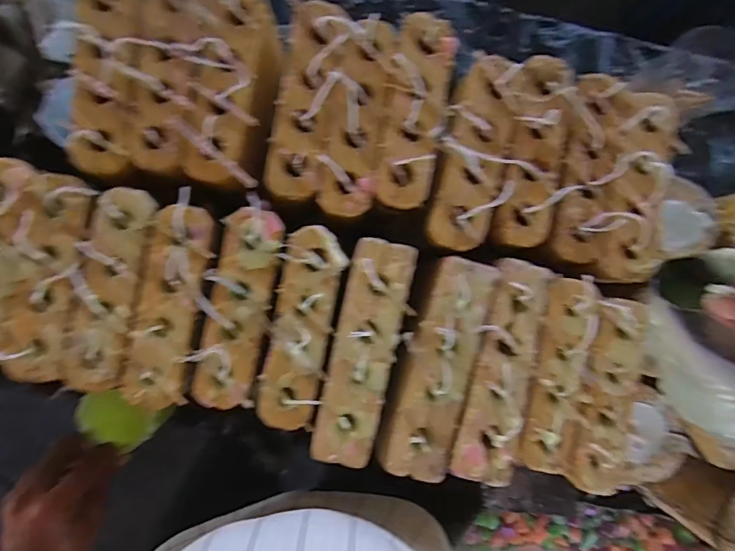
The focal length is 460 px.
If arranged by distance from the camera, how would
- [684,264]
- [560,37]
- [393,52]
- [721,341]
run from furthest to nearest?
[560,37] → [393,52] → [684,264] → [721,341]

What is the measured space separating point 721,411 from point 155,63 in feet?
1.637

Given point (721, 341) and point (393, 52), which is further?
point (393, 52)

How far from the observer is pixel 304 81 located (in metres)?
0.381

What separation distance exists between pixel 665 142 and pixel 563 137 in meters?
0.089

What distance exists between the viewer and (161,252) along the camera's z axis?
0.369m

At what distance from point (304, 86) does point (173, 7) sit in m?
0.120

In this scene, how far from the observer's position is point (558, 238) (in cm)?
39.6

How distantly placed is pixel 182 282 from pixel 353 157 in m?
0.171

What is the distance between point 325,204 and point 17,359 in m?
0.264

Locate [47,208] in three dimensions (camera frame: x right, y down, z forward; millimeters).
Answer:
(-250, -52, 361)

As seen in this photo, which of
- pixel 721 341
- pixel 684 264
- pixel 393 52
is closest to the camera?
pixel 721 341

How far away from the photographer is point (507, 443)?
36.8cm

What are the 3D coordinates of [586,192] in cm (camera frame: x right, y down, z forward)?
(18.7, -7.1, 39.6)

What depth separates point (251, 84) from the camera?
14.86 inches

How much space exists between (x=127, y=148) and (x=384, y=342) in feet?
0.851

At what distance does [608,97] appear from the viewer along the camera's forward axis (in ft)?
1.298

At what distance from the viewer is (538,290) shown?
1.273 ft

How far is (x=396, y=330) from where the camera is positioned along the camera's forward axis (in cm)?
37.7

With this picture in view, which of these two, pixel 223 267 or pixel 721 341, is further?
pixel 223 267

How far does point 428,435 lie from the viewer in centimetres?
37.8

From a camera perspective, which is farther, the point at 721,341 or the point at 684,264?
the point at 684,264

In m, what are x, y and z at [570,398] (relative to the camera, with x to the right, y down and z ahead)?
(0.168, 0.102, 0.385)
